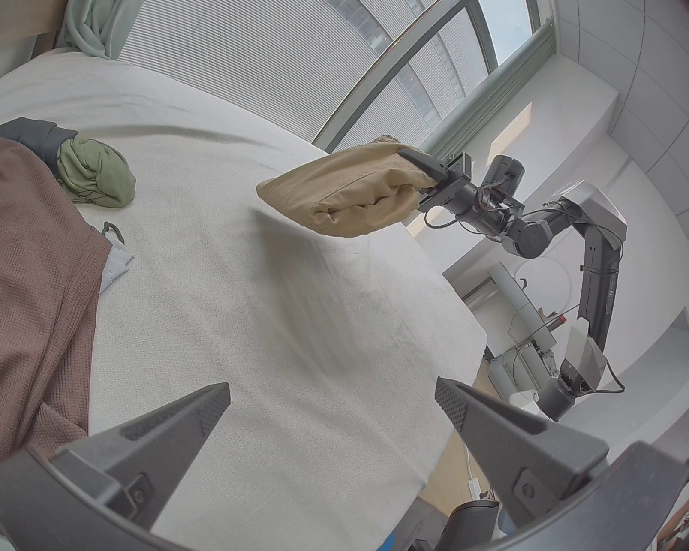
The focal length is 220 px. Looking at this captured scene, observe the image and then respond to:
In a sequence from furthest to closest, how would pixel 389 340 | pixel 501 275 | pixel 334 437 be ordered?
pixel 501 275 > pixel 389 340 > pixel 334 437

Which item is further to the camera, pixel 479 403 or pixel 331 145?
pixel 331 145

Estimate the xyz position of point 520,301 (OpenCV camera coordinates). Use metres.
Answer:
(1.766, 0.257, 1.893)

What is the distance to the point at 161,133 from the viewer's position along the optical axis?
1.052ft

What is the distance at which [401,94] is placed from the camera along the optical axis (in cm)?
126.9

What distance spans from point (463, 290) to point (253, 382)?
2.677 meters

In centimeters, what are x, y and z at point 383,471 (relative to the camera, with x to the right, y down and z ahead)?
(5.2, 24.2, 21.8)

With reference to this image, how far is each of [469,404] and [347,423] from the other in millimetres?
219

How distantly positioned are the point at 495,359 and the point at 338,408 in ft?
8.507

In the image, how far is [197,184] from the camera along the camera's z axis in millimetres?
318

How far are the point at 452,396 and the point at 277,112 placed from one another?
1.520 meters

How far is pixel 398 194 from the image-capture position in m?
0.247

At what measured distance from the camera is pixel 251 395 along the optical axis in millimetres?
190

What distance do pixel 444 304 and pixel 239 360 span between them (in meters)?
0.797

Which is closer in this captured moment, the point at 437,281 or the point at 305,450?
the point at 305,450

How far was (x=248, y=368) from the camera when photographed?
0.207 metres

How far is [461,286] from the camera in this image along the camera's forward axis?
96.21 inches

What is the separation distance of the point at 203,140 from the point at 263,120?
2.151ft

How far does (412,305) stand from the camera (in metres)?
0.601

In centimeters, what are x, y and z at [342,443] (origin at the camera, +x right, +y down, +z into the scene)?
(0.0, 19.1, 21.6)

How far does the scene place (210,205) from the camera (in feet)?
1.025

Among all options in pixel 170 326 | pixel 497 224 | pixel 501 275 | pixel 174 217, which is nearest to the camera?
pixel 170 326

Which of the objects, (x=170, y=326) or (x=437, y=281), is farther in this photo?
(x=437, y=281)
